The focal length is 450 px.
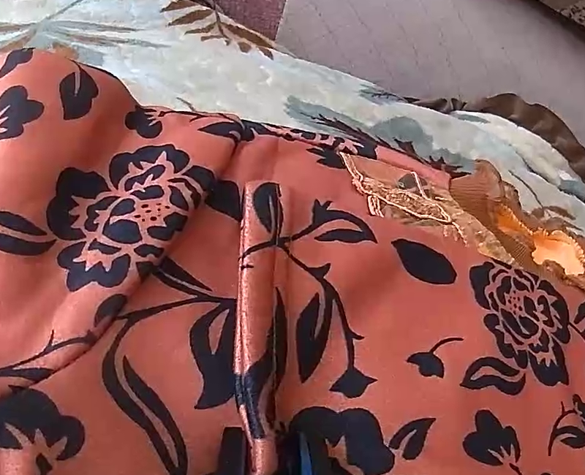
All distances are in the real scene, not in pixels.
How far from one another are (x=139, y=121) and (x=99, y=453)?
0.149m

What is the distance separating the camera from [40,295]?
11.0 cm

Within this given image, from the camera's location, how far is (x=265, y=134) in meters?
0.220

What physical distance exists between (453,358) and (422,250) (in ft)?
0.171

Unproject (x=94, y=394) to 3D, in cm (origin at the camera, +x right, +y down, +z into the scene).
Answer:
(-4.7, 3.6, 9.4)

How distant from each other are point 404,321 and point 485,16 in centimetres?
40.4

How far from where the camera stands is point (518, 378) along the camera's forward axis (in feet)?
0.501

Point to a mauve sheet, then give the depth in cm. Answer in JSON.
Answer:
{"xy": [416, 15], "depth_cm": 40.6}

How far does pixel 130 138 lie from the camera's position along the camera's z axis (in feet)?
0.590

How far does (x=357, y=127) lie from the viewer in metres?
0.304

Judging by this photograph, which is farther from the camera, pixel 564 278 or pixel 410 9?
pixel 410 9

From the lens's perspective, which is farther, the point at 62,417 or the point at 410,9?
the point at 410,9

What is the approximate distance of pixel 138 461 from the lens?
0.292 feet

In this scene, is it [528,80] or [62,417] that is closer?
[62,417]

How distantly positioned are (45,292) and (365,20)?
1.325ft

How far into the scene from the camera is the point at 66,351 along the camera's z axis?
0.098 metres

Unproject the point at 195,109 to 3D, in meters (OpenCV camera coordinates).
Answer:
(-0.053, -0.073, 0.243)

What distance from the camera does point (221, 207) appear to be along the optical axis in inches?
6.76
